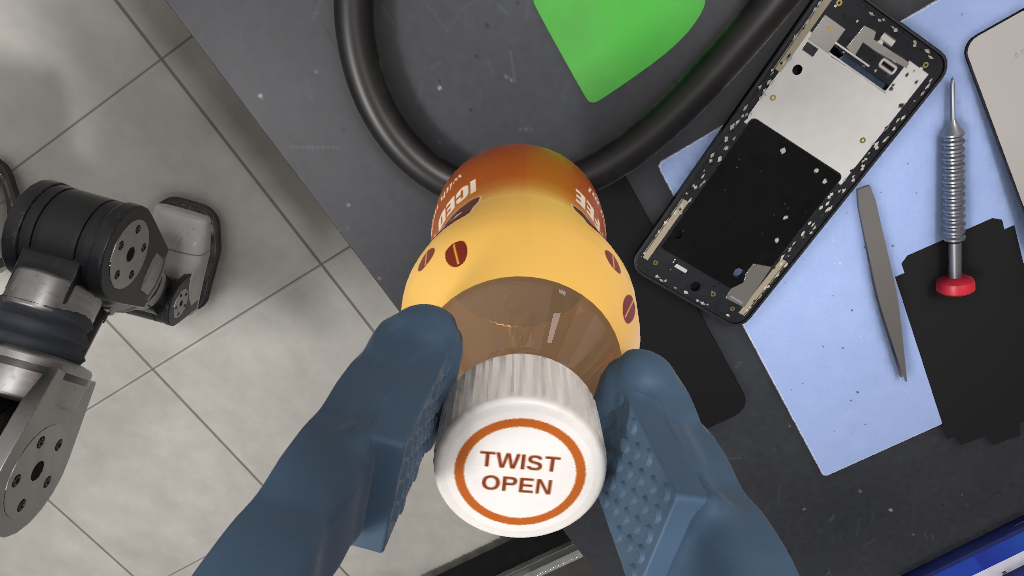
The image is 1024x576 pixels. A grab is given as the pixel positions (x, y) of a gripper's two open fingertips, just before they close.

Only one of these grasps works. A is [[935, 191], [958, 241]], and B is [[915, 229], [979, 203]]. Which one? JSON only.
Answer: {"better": "B", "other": "too_narrow"}

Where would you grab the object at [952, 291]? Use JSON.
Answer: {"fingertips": [[915, 194], [982, 182]]}

